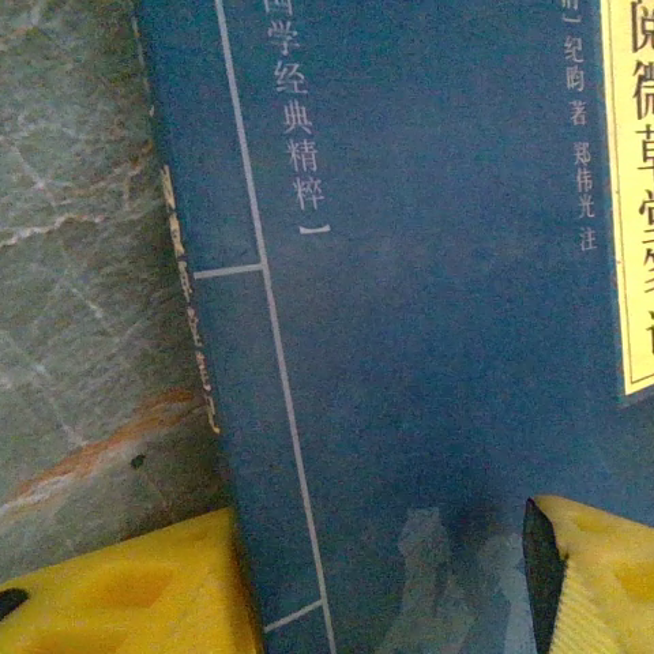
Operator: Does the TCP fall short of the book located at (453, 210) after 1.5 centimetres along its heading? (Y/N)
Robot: Y
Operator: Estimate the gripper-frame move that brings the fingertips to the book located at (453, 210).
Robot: 0.8 centimetres right, 4.9 centimetres up and 2.5 centimetres forward
